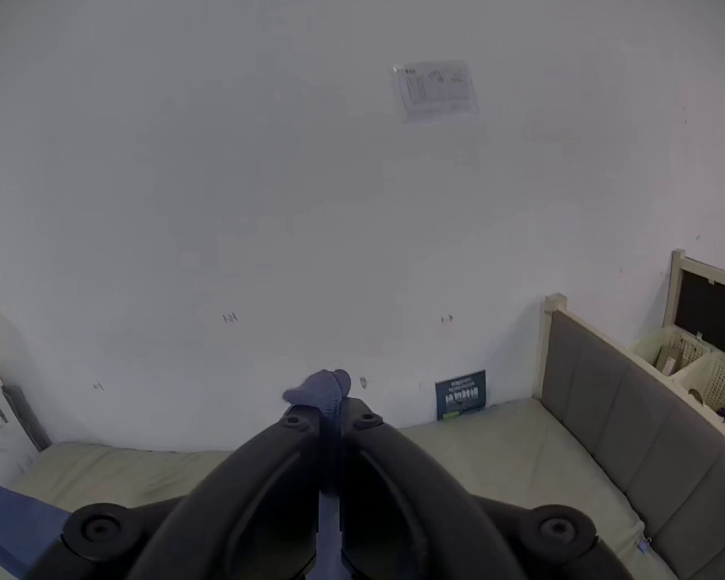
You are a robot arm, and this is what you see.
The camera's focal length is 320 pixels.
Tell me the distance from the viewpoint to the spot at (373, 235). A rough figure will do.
32 inches
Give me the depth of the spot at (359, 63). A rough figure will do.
27 inches
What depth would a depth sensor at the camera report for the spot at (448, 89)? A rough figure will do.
28 inches
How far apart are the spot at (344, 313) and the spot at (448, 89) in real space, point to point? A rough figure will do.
27 inches
